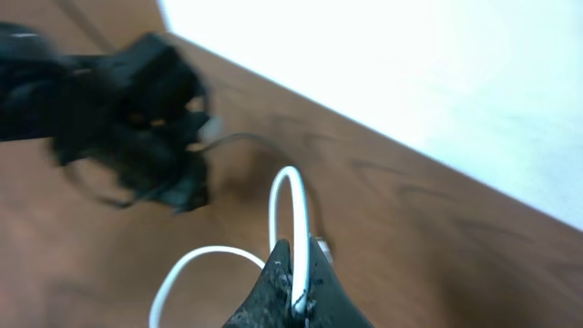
Find the distance between the spot at pixel (272,101) and the camera.
about 68.1 centimetres
Estimate how far from the lens the spot at pixel (327,15) is.
about 52.3 centimetres
closest to cam between the spot at pixel (500,133) and the spot at pixel (343,37)?
the spot at pixel (500,133)
What's farther from the viewpoint: the spot at pixel (46,206) or the spot at pixel (58,271)?
the spot at pixel (46,206)
Depth reading at the spot at pixel (148,13)?
about 81.6 centimetres
The spot at pixel (148,13) to the spot at pixel (58,271), how far?
about 69.2 centimetres
